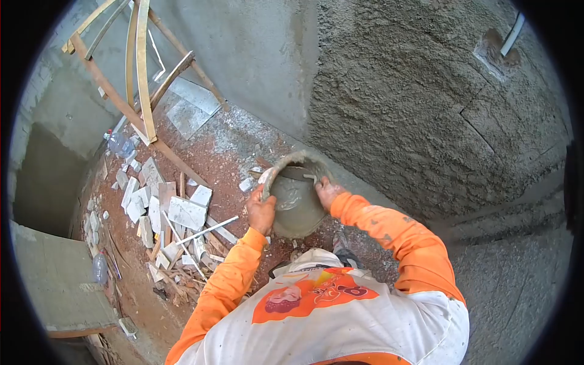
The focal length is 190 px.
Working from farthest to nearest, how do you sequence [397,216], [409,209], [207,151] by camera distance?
[207,151] → [409,209] → [397,216]

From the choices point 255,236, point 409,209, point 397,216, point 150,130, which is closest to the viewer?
point 397,216

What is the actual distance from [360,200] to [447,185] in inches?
27.25

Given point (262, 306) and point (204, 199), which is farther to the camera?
point (204, 199)

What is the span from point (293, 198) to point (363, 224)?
12.71 inches

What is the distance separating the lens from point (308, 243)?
132.2 centimetres

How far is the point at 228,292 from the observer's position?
0.329 m

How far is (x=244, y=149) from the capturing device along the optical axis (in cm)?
162.5

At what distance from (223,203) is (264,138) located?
26.57 inches

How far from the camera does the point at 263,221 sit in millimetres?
413

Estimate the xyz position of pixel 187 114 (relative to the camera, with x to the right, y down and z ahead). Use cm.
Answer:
(-125.6, -85.5, 179.9)

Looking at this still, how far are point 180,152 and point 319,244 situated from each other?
5.440 ft

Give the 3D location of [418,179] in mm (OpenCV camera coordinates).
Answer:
(699, -49, 892)

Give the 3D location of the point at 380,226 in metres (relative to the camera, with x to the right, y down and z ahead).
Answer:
(0.183, 0.083, 0.366)

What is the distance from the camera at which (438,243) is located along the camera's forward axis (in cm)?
26.8

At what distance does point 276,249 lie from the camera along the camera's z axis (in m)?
1.295

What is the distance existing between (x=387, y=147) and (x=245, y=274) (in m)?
0.886

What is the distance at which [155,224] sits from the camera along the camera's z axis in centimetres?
136.1

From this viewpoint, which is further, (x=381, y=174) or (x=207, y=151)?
(x=207, y=151)

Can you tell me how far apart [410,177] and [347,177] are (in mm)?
549

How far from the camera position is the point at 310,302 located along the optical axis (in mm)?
218

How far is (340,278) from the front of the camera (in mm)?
298

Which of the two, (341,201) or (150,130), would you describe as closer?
(341,201)
